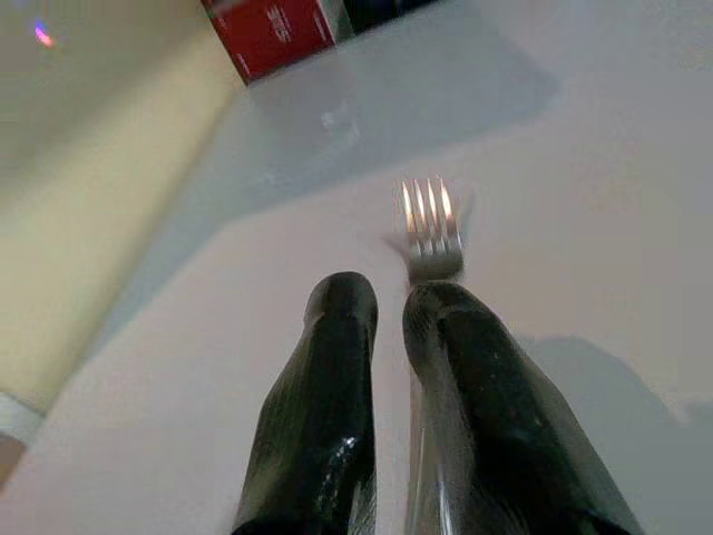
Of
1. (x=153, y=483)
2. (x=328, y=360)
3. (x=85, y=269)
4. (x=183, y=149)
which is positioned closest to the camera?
(x=328, y=360)

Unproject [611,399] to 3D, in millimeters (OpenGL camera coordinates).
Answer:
(69, -37, -121)

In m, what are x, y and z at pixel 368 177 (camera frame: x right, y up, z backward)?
(0.007, 0.051, -0.270)

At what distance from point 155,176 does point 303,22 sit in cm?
33.2

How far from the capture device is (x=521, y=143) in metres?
0.234

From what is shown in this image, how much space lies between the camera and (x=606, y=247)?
6.32 inches

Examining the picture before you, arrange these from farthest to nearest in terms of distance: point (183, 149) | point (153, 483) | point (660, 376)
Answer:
point (183, 149) → point (153, 483) → point (660, 376)

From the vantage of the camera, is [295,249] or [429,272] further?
[295,249]

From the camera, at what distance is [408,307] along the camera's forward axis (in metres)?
0.100

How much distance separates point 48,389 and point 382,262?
0.213m

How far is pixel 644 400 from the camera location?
0.118 metres

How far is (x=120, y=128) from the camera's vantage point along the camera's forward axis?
0.381 metres

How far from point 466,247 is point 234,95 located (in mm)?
505

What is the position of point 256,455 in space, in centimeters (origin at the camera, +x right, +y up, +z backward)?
(-1.4, -2.6, -6.1)

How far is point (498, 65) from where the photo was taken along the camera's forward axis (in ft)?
1.076

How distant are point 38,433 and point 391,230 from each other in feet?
0.627

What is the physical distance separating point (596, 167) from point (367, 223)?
4.23 inches

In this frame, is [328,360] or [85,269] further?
[85,269]

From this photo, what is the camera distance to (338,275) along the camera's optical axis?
0.100 meters

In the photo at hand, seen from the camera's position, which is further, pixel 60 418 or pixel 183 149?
pixel 183 149

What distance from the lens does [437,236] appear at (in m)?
0.190

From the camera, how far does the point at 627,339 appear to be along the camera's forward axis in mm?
132
